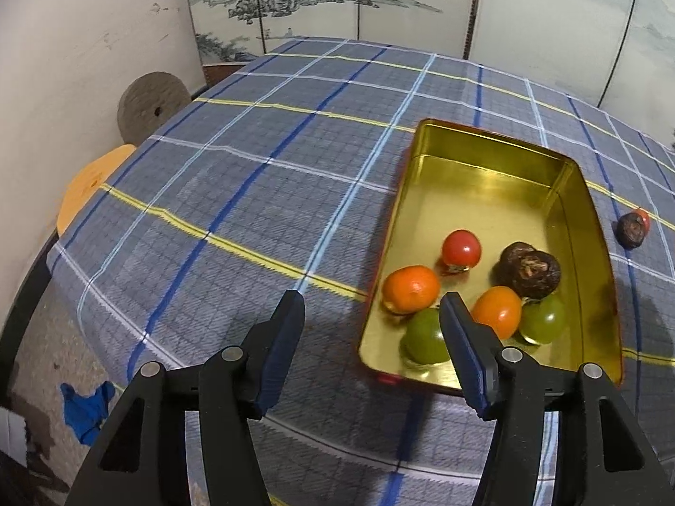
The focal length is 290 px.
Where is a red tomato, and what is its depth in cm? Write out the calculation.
Position in the image: (461, 249)
Opposite edges: (461, 229), (461, 268)
Apparent size = 268 − 229 = 39 px
Actual size ≈ 2.8 cm
Distance from the camera = focal length × actual size ÷ apparent size = 290 × 2.8 ÷ 39 = 20.8 cm
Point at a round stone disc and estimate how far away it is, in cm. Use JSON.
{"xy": [153, 107], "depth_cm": 112.6}
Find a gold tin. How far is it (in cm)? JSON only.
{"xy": [469, 146], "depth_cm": 28.0}
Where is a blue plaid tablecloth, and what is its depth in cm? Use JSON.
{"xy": [255, 193], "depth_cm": 27.0}
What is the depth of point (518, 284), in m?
0.178
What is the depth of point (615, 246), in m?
0.238
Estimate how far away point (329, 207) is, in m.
0.260
